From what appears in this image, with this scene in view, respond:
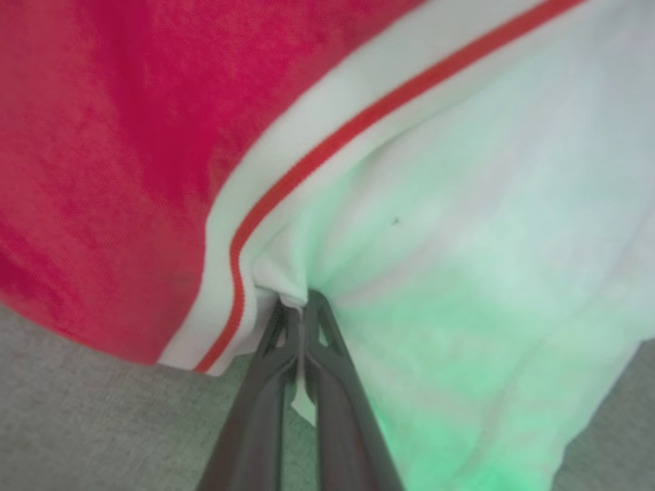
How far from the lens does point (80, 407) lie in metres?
0.084

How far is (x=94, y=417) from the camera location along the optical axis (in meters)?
0.085

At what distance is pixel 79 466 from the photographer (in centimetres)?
8.8

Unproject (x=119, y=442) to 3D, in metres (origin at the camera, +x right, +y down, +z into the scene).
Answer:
(-0.058, 0.056, 0.088)

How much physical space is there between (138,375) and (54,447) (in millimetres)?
33

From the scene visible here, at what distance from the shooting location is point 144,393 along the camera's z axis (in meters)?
0.088

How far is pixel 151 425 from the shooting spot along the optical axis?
8.9 cm

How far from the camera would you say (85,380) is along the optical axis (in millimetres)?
84

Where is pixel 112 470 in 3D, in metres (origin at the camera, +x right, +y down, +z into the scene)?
(-0.062, 0.066, 0.090)

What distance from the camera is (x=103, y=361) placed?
8.5cm

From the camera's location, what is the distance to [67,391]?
0.083 m

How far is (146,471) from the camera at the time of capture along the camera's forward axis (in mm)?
91

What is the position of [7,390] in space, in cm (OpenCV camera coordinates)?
(-8.6, 3.9, 8.0)
